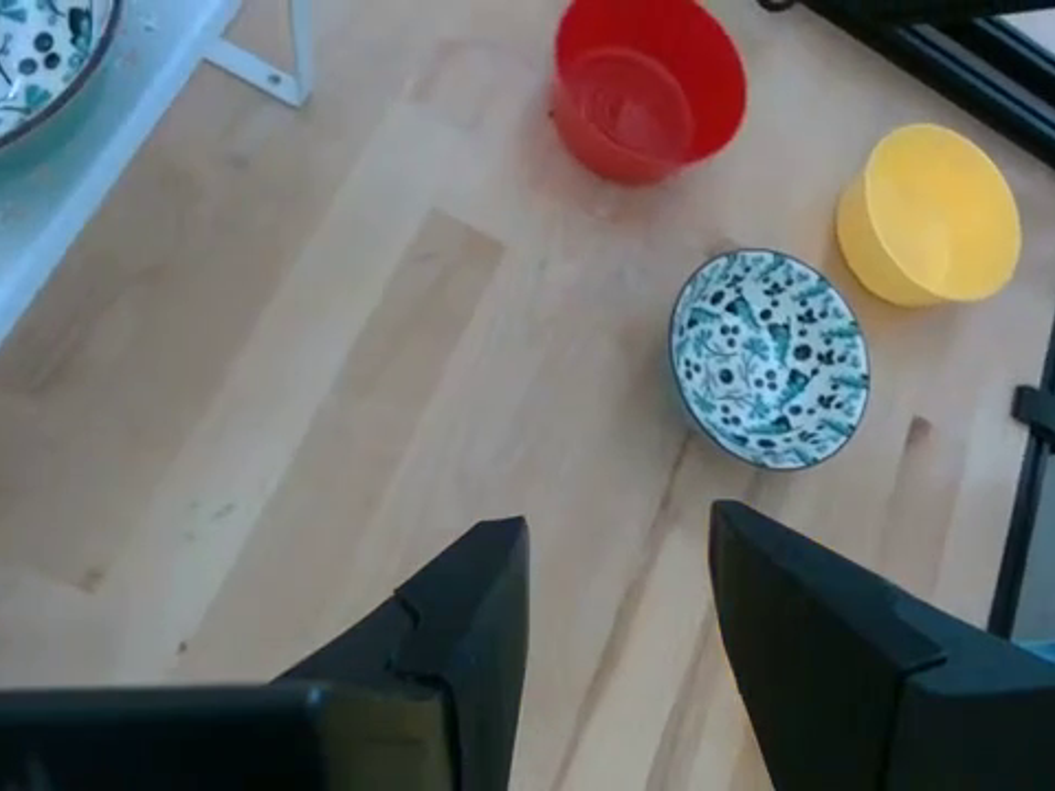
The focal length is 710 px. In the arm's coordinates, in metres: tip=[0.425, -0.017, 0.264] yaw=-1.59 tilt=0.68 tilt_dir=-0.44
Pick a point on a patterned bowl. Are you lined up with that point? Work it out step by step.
Patterned bowl: at (768, 350)
Spot straight below the gripper: (402, 570)
Error right in the image ~ 0.204 m
Error up in the image ~ 0.129 m
Image right, in the arm's axes = (cos(yaw), sin(yaw)) = (cos(-1.59), sin(-1.59)) = (-0.019, -1.000)
Image up, in the arm's axes = (-sin(yaw), cos(yaw)) = (1.000, -0.019)
Move = error right * image right + error up * image up = 0.204 * (-0.019, -1.000) + 0.129 * (1.000, -0.019) = (0.125, -0.206) m
New position = tip + move = (0.425, -0.017) + (0.125, -0.206) = (0.550, -0.223) m
Distance to move = sqrt(0.125**2 + (-0.206)**2) = 0.241 m
Lined up (within 0.02 m)? 0.241 >= 0.02, so no
